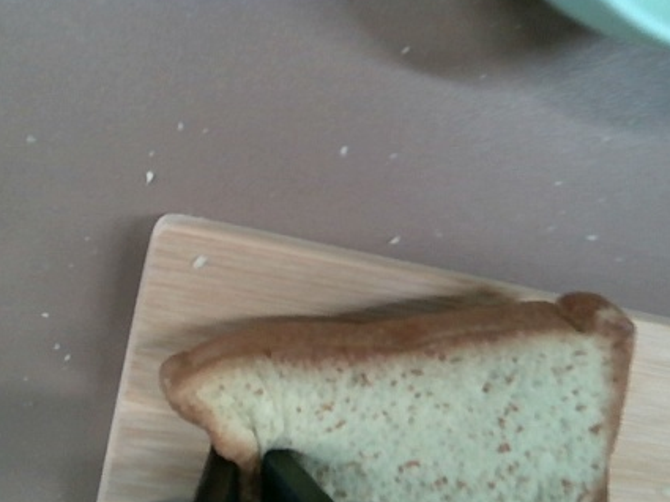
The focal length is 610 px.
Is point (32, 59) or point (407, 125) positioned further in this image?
point (407, 125)

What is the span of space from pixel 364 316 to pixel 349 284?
11 millimetres

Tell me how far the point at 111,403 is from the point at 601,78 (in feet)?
0.58

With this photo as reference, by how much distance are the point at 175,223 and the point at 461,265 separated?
8.8cm

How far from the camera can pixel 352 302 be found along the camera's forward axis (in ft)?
0.57

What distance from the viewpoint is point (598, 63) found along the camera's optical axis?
0.19 meters

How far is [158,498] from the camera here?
0.17 meters

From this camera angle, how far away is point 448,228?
0.617 ft

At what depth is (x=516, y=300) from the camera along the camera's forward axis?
191 mm

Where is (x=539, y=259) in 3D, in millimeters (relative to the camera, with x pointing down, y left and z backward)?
(3, -65, -197)

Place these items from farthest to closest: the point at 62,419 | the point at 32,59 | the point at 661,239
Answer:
the point at 661,239 > the point at 62,419 > the point at 32,59

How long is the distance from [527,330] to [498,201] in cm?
4.7

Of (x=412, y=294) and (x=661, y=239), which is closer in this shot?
(x=412, y=294)

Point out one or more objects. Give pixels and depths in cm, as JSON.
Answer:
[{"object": "speckled tan bread slice", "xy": [424, 414], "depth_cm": 15.4}, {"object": "wooden cutting board", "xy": [166, 349], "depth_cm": 16.4}]

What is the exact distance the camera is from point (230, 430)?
0.14 m

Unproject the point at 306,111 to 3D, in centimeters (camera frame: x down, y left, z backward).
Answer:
(-3.9, 0.8, -17.1)

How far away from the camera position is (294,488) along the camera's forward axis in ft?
0.43

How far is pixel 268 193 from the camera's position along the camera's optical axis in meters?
0.17
